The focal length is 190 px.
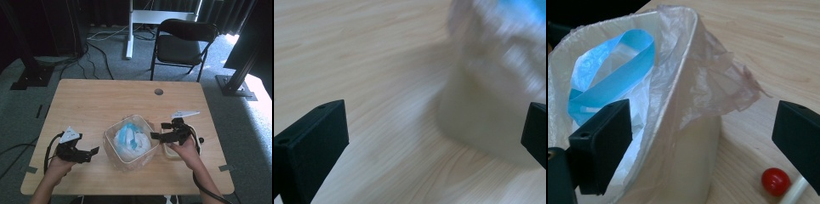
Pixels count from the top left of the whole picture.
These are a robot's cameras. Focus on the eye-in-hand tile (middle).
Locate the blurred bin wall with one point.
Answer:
(488,115)

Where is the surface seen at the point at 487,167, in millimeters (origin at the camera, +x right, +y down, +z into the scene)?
(86, 73, 199)

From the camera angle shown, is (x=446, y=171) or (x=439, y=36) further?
(x=439, y=36)

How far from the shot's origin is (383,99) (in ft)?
0.786

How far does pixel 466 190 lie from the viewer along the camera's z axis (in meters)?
0.183

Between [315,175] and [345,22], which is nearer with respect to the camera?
[315,175]

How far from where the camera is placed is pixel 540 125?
0.257 ft

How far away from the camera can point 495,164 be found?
0.203m

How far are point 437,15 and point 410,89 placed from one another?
21.7 centimetres

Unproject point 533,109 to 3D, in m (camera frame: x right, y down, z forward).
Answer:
(0.057, 0.003, 0.082)

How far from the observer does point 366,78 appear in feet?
0.848

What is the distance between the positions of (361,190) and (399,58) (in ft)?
0.633

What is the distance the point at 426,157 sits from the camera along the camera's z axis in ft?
0.655

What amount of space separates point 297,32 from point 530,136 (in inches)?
13.68

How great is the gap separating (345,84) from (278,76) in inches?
3.36

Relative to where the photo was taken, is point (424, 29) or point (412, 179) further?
point (424, 29)

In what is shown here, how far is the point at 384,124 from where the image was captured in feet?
0.717

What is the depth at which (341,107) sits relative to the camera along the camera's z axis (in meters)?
0.083
